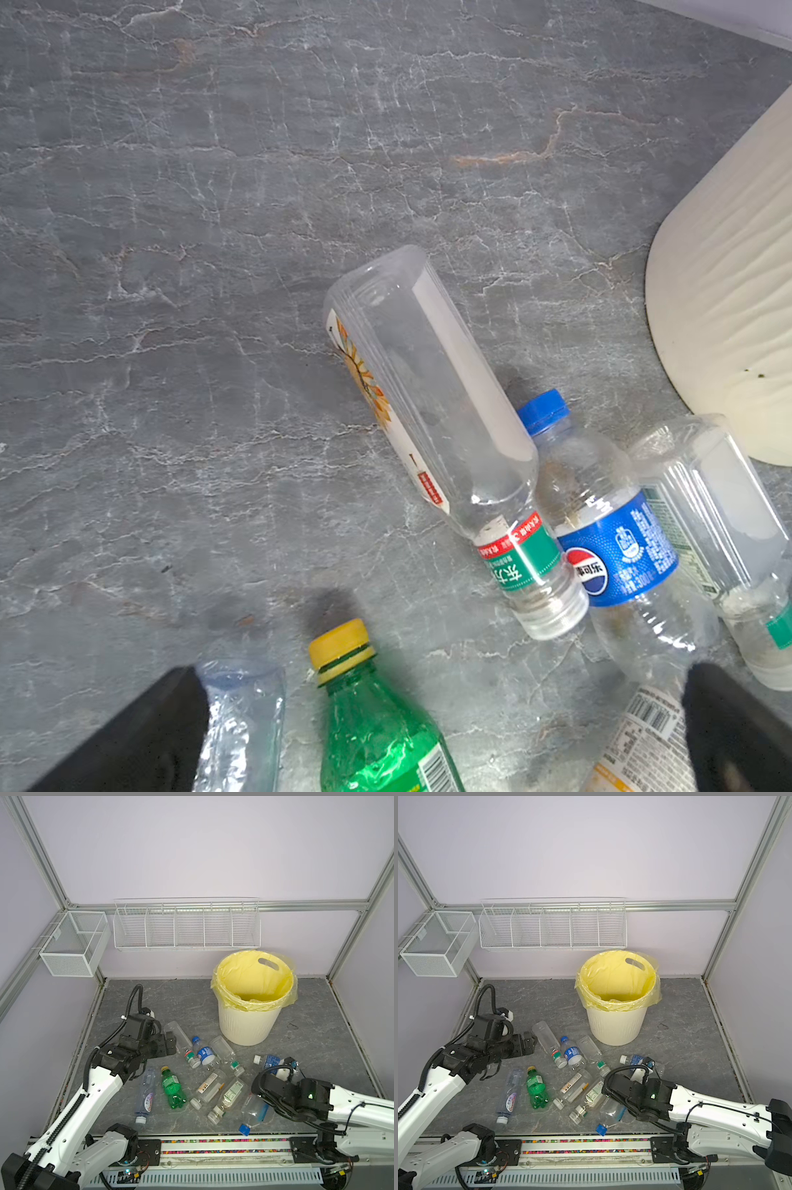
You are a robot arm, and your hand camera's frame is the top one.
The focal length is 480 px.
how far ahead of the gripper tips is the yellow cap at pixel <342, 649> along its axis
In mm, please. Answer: The yellow cap at pixel <342, 649> is 105 mm ahead.
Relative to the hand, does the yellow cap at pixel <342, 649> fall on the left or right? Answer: Left.
